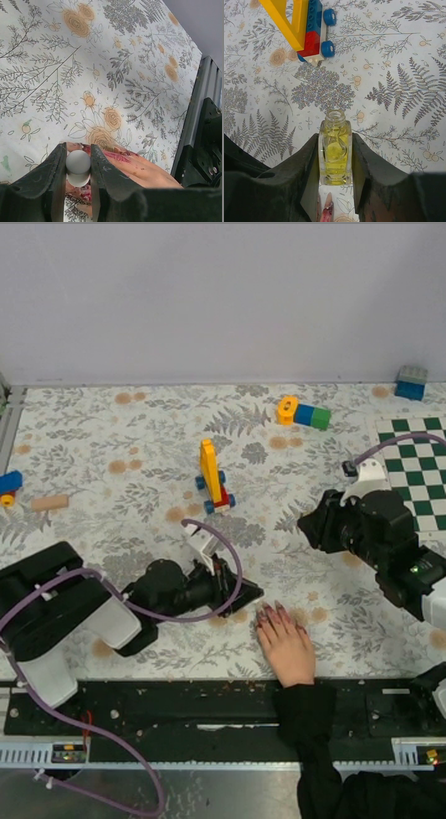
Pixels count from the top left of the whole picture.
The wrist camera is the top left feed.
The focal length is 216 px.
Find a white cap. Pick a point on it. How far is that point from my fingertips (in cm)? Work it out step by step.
Where the fingertips would meet: pixel (77, 149), depth ≈ 14.9 cm
White cap: pixel (78, 164), depth ≈ 12.6 cm
Forward = object depth − fingertip depth = 12.6 − 14.9 = -2.3 cm
Right of the fingertips ≈ 0.1 cm
Down from the fingertips ≈ 0.6 cm
Total distance = √(forward² + right² + down²) = √((-2.3)² + 0.1² + 0.6²) = 2.4 cm
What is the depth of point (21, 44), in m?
0.225
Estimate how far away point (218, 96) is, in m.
0.511
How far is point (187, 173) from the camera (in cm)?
31.1
